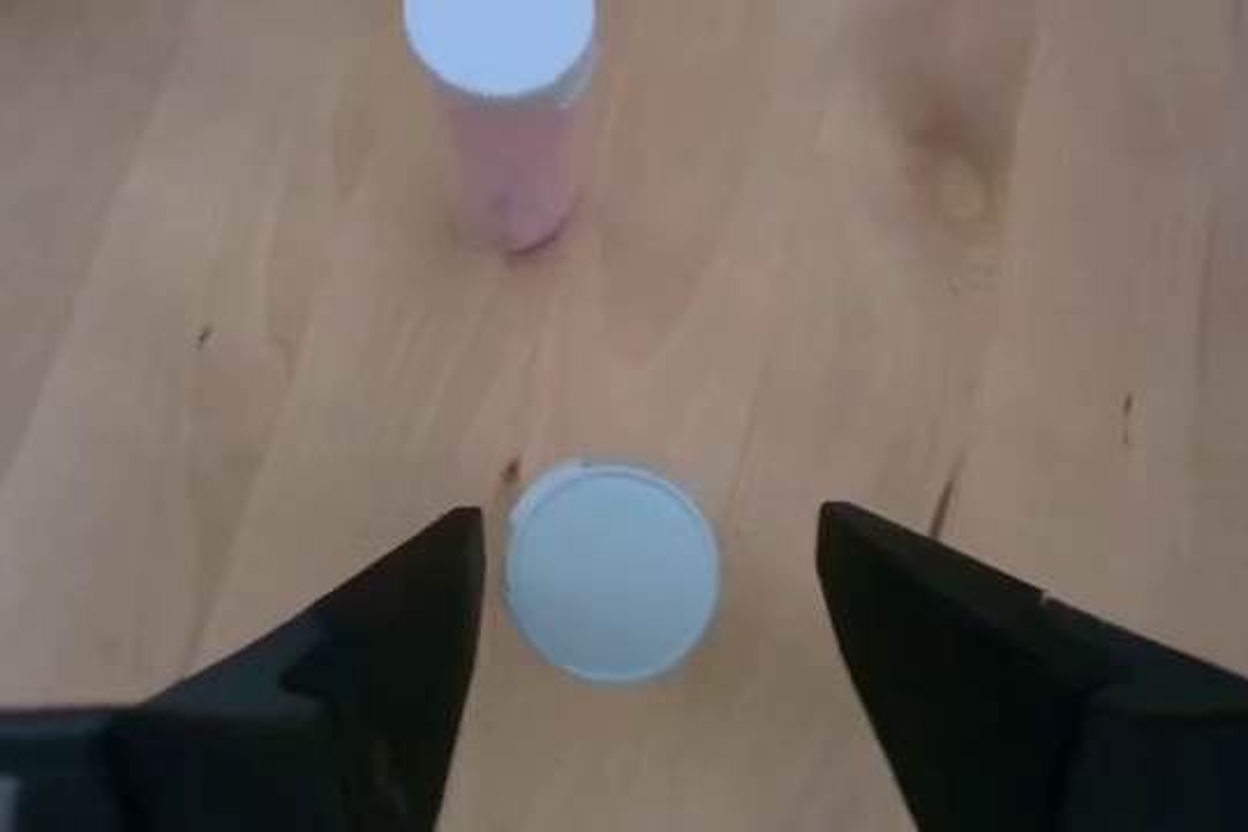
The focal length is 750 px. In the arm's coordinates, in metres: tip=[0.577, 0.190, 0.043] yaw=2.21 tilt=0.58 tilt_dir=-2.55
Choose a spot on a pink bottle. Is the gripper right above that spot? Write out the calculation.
Pink bottle: pixel (507, 49)
Going straight down, the gripper lands at: (662, 542)
Error right in the image ≈ -0.022 m
Error up in the image ≈ 0.061 m
Image right, in the arm's axes = (cos(yaw), sin(yaw)) = (cos(2.21), sin(2.21)) = (-0.597, 0.803)
Image up, in the arm's axes = (-sin(yaw), cos(yaw)) = (-0.803, -0.597)
Move = error right × image right + error up × image up = -0.022 × (-0.597, 0.803) + 0.061 × (-0.803, -0.597) = (-0.036, -0.054) m
Goal = tip + move = (0.577, 0.190) + (-0.036, -0.054) = (0.541, 0.136) m
Length of the move = √((-0.036)² + (-0.054)²) = 0.065 m
Lined up (within 0.02 m)? 0.065 ≥ 0.02, so no
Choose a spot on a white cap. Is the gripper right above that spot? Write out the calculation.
White cap: pixel (615, 558)
Going straight down, the gripper lands at: (662, 542)
Error right in the image ≈ -0.008 m
Error up in the image ≈ -0.003 m
Image right, in the arm's axes = (cos(yaw), sin(yaw)) = (cos(2.21), sin(2.21)) = (-0.597, 0.803)
Image up, in the arm's axes = (-sin(yaw), cos(yaw)) = (-0.803, -0.597)
Move = error right × image right + error up × image up = -0.008 × (-0.597, 0.803) + (-0.003) × (-0.803, -0.597) = (0.007, -0.005) m
Goal = tip + move = (0.577, 0.190) + (0.007, -0.005) = (0.584, 0.185) m
Length of the move = √(0.007² + (-0.005)²) = 0.009 m
Lined up (within 0.02 m)? 0.009 < 0.02, so yes
